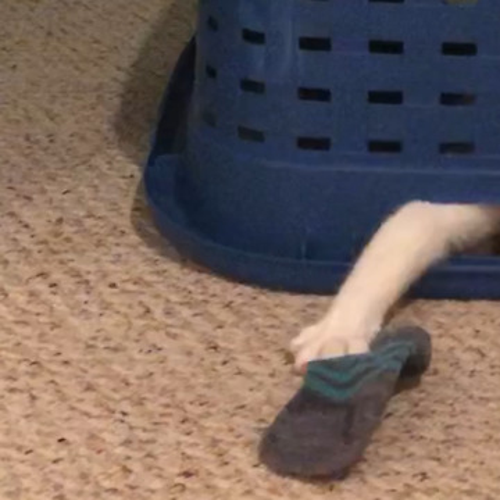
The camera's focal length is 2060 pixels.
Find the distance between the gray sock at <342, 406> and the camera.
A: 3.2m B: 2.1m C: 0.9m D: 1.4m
D: 1.4m
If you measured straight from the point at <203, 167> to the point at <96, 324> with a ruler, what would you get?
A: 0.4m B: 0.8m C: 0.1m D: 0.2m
D: 0.2m
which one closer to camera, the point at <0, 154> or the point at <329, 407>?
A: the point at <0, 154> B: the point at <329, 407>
B: the point at <329, 407>
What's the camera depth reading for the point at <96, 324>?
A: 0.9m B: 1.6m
B: 1.6m
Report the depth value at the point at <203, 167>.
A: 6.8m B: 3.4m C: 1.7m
C: 1.7m
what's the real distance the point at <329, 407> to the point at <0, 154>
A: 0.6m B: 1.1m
A: 0.6m
